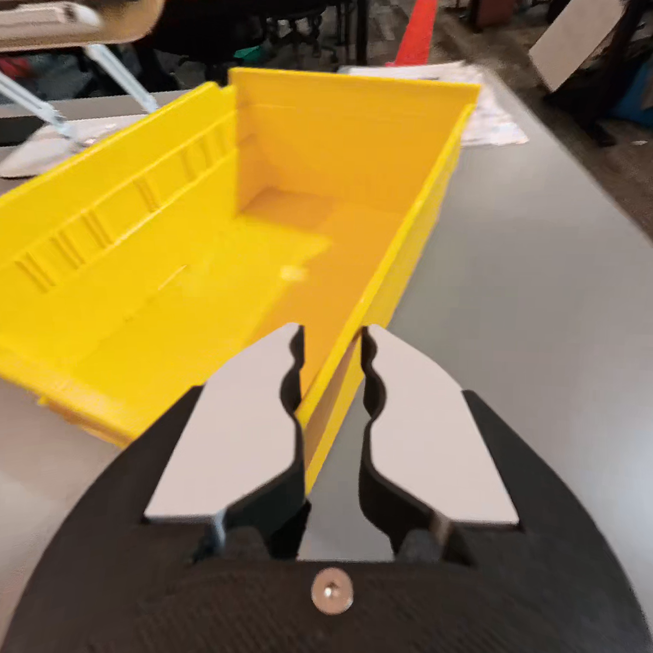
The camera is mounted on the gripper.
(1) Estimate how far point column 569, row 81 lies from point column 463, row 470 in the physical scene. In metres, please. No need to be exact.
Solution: I'd say 2.94 metres.
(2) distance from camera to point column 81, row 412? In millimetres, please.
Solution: Around 150 millimetres.
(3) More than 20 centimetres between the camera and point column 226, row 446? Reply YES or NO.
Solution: NO.
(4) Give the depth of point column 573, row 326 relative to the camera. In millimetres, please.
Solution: Roughly 237 millimetres from the viewpoint.
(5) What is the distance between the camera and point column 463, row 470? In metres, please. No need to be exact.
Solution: Depth: 0.07 metres.
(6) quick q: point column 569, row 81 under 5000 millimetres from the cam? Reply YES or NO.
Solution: YES.
